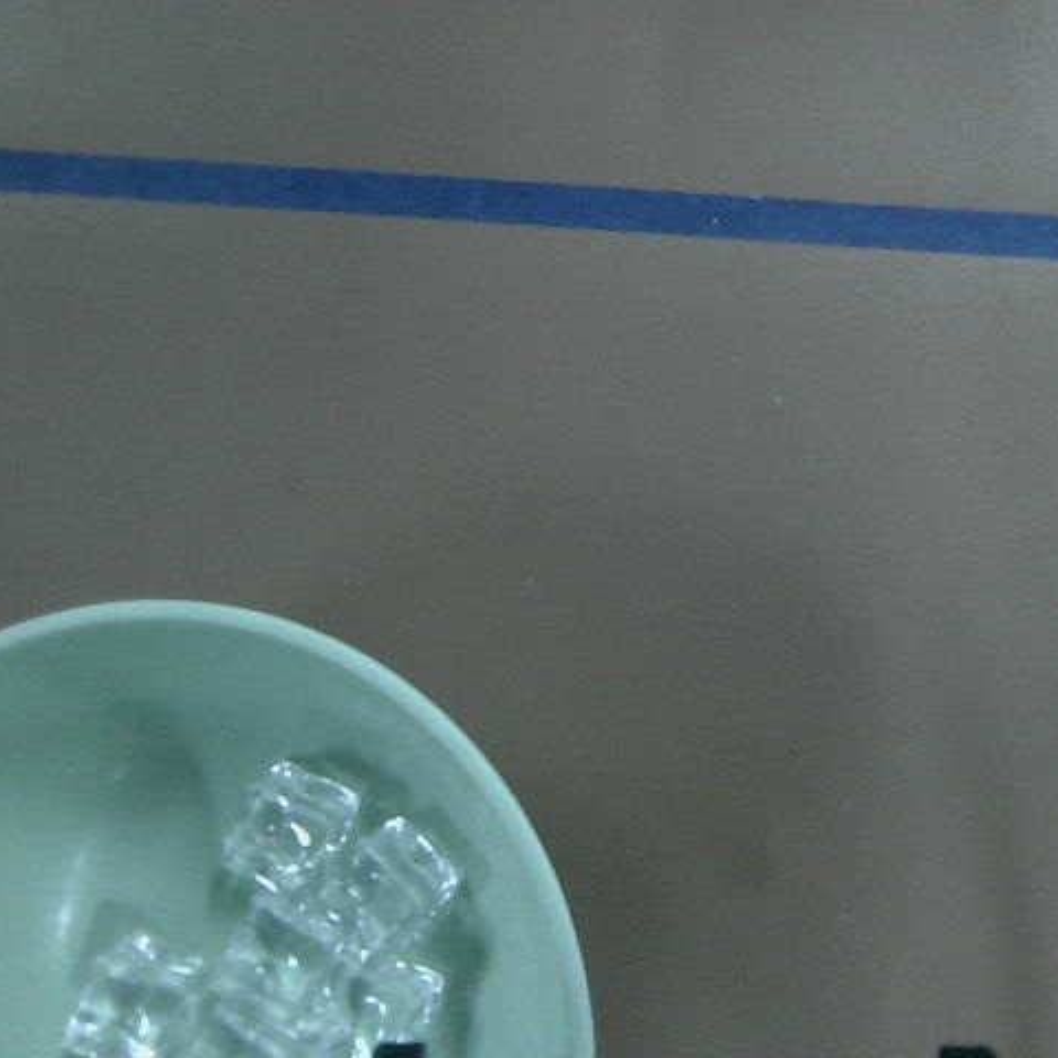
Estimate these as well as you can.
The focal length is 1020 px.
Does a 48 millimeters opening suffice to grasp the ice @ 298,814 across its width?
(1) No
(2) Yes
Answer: 2
